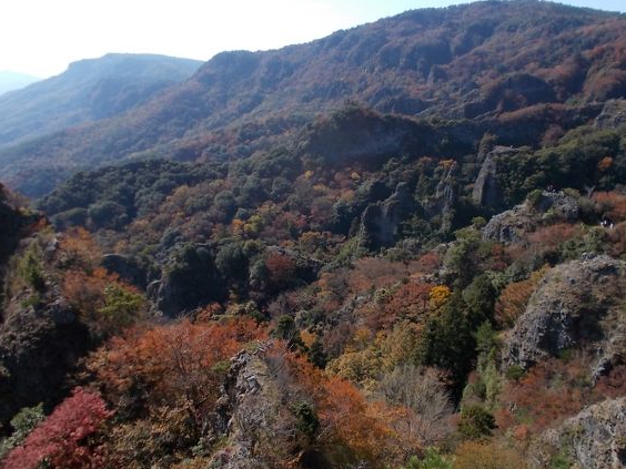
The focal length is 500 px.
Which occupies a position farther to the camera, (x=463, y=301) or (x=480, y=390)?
(x=463, y=301)

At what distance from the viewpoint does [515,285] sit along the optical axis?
110 feet

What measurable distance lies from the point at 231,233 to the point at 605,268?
187 ft

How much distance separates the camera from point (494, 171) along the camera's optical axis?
6644 cm

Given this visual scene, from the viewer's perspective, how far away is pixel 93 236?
7754 centimetres

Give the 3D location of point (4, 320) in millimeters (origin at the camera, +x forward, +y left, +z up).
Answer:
(27470, 16857, -4739)

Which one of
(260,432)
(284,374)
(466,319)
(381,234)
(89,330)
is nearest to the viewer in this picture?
(260,432)

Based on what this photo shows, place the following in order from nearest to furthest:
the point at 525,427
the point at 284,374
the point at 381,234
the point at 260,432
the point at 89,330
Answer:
the point at 260,432, the point at 284,374, the point at 525,427, the point at 89,330, the point at 381,234

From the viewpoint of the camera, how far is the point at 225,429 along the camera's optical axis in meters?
16.1

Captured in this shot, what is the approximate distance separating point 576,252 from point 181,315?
3597 centimetres

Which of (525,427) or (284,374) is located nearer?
(284,374)

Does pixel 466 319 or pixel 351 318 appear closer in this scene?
pixel 466 319

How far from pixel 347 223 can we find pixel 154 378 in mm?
56615

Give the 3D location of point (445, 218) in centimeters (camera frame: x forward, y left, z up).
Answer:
(6469, -1737, 203)

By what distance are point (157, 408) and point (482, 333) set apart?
19483 mm

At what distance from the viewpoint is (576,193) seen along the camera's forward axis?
171 ft

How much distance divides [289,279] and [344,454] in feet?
143

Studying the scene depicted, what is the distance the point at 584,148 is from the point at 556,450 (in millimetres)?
58284

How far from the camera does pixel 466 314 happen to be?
31.0m

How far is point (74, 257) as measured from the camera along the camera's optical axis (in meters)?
30.5

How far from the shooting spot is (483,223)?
193 feet

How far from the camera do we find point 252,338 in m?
28.2

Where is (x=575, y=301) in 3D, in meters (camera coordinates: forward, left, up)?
(23.59, -12.55, -3.18)
